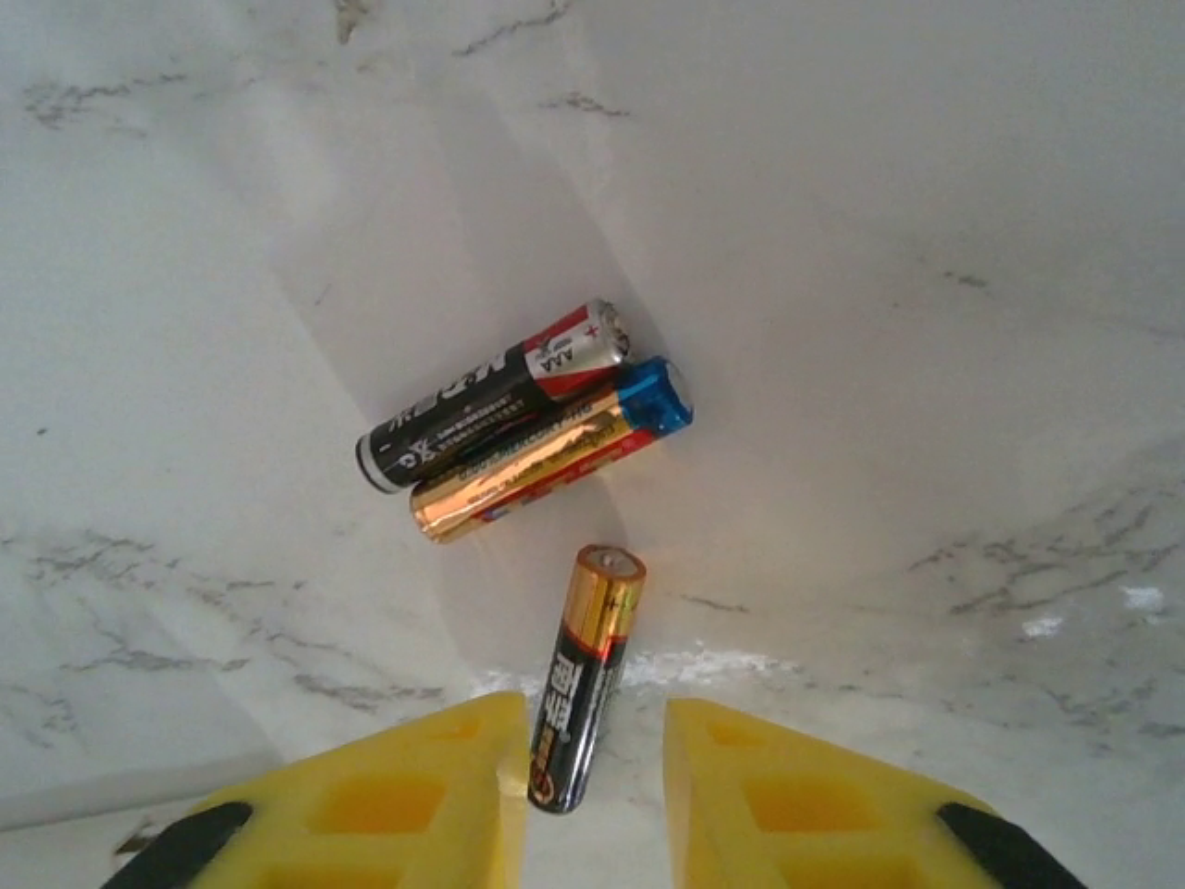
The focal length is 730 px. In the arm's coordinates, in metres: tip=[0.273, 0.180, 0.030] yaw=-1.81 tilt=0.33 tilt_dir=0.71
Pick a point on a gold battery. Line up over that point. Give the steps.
Gold battery: at (606, 575)
Spot straight below the gripper: (622, 676)
Offset right in the picture: about -0.002 m
Offset up in the picture: about 0.016 m
Picture right, in the arm's axes = (cos(yaw), sin(yaw)) = (cos(-1.81), sin(-1.81)) = (-0.237, -0.972)
Picture up, in the arm's axes = (-sin(yaw), cos(yaw)) = (0.972, -0.237)
Move = offset right * picture right + offset up * picture up = -0.002 * (-0.237, -0.972) + 0.016 * (0.972, -0.237) = (0.016, -0.002) m
New position = tip + move = (0.273, 0.180) + (0.016, -0.002) = (0.289, 0.178) m
Length of the move = sqrt(0.016^2 + (-0.002)^2) = 0.016 m
Lined up before moving (within 0.02 m)? 0.016 < 0.02, so yes
